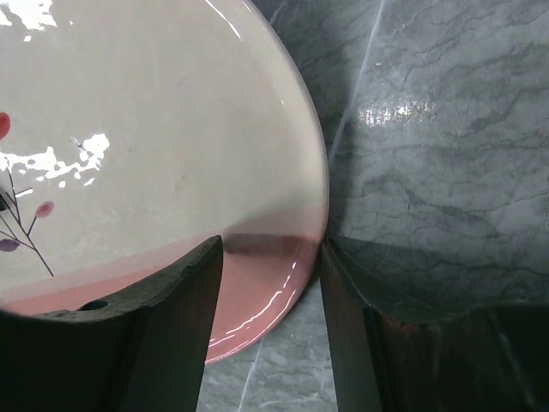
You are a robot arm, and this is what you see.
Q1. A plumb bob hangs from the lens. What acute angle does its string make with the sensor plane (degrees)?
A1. 53 degrees

